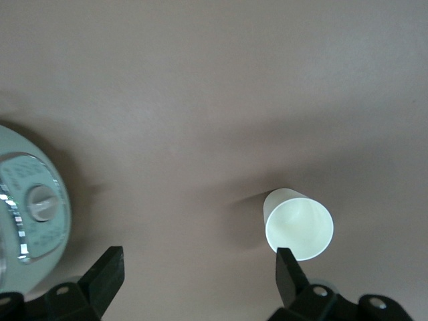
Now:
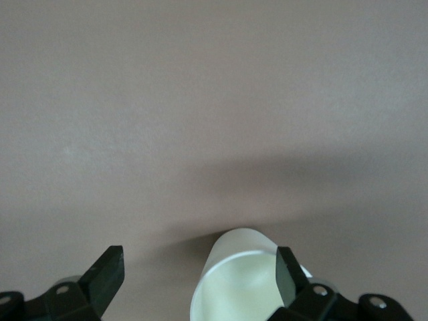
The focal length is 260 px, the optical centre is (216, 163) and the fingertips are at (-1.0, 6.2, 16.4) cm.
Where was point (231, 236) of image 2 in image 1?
[274, 193]
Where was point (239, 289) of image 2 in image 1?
[284, 223]
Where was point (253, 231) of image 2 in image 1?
[288, 189]
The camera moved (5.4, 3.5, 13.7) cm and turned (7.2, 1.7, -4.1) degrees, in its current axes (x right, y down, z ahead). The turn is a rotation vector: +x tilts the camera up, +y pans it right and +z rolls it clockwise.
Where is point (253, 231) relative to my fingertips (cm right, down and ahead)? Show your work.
In image 1: (288, 189)
Lens distortion: small
Corrected for the turn = (288, 189) rotated by (-7.2, -1.7, 4.1) degrees = (278, 227)
Disparity in x = 278 - 253 = 25 px
Pixels from centre = 278 - 216 = 62 px
Depth = (focal length * move right - pixels from centre * move ahead) / disparity = (260 * 5.4 - 62 * 13.7) / 25 = (1404 - 849.4) / 25 = 554.6 / 25 = 22.2 cm
Right of the camera = (x - centre x) * depth / focal length = (253 - 216) * 22.2 / 260 = 3.2 cm
Down from the camera = (y - centre y) * depth / focal length = (231 - 163) * 22.2 / 260 = 5.8 cm
Offset = (right, down, depth) - fingertips = (3.2, 5.8, 22.2) - (-1.0, 6.2, 16.4) = (4.2, -0.4, 5.8) cm
Is that point where the fingertips would close? no
